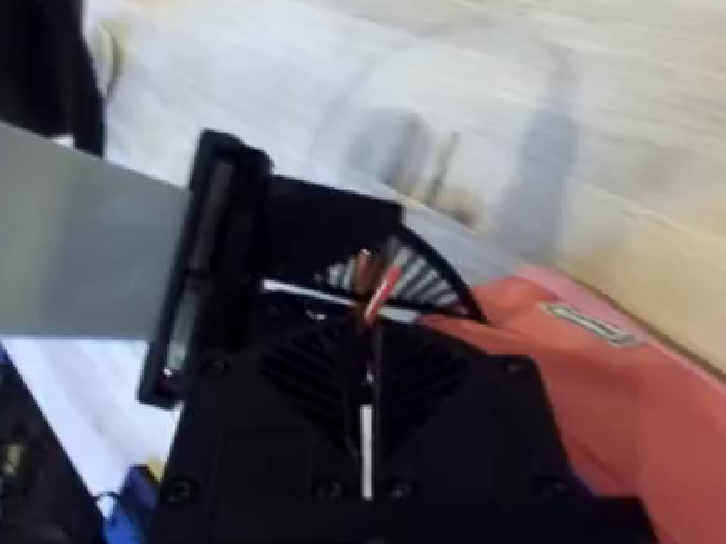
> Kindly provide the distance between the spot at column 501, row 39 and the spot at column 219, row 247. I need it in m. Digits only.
0.217
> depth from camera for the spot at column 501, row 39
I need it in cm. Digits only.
34.3
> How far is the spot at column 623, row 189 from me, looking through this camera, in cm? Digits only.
29.0
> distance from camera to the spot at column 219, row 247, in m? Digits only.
0.219
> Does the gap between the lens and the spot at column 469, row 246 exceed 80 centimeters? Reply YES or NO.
NO.
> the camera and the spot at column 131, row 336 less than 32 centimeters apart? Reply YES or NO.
YES.
